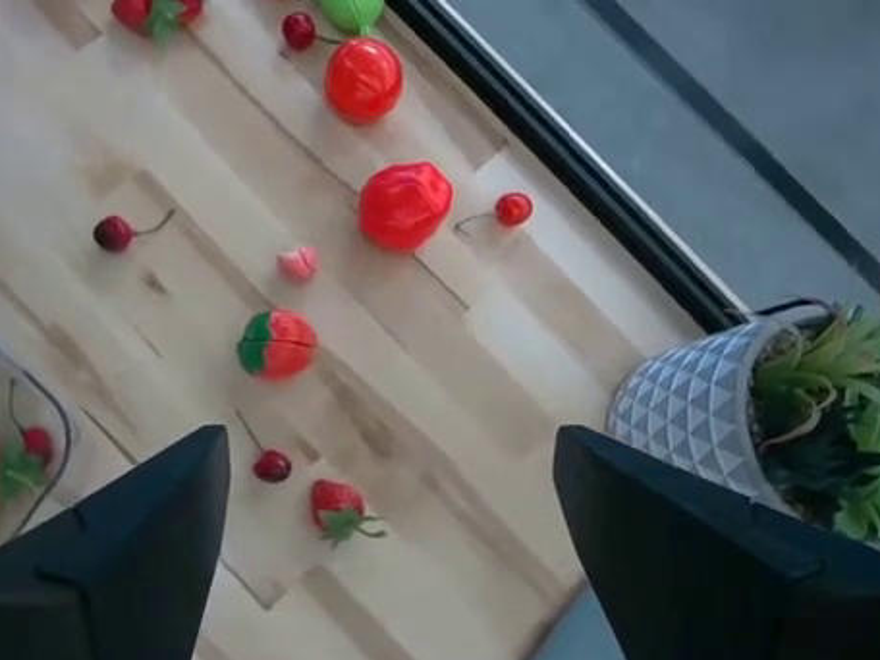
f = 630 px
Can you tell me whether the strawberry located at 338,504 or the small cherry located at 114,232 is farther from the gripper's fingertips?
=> small cherry
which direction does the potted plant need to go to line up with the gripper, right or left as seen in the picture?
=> left
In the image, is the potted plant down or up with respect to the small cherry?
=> down
